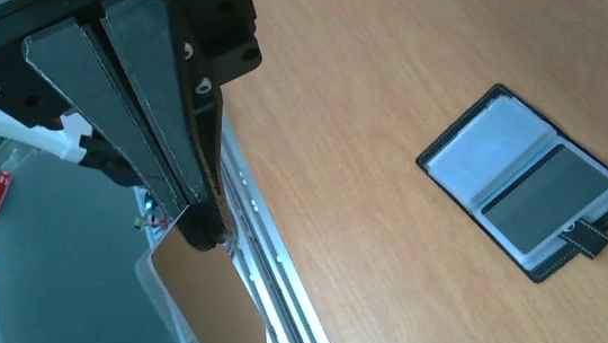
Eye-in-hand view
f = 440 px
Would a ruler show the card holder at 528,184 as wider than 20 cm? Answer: No
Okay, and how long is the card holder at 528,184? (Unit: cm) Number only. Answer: 16.5
